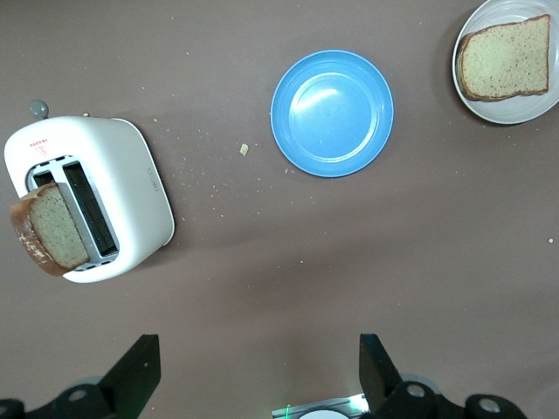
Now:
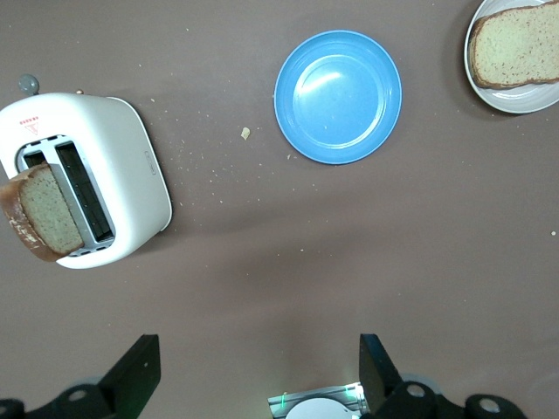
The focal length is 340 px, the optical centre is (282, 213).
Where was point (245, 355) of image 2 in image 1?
[248, 368]
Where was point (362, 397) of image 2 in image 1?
[365, 408]
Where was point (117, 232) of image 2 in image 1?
[121, 247]
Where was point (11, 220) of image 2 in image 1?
[21, 236]
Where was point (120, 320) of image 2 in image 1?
[125, 334]
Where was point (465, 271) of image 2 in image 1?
[464, 279]
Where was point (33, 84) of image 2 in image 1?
[43, 108]
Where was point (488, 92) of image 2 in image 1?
[478, 104]
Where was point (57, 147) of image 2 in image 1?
[64, 166]
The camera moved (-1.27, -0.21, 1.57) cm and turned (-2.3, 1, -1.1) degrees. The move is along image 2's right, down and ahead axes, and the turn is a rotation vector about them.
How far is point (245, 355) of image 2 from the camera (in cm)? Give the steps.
Same point in image 1: (248, 368)
Lens distortion: small
With the camera's turn undone = (248, 368) rotated by (2.3, -1, 1.1) degrees = (240, 351)
Parallax in x = 240 - 245 = -5 px, too small to triangulate
Estimated depth ~ 67.1 cm
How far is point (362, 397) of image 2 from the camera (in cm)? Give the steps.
Same point in image 1: (365, 408)
Lens distortion: small
With the camera's turn undone = (365, 408) rotated by (2.3, -1, 1.1) degrees = (353, 391)
Parallax in x = 353 - 362 = -9 px, too small to triangulate
Estimated depth ~ 69.5 cm
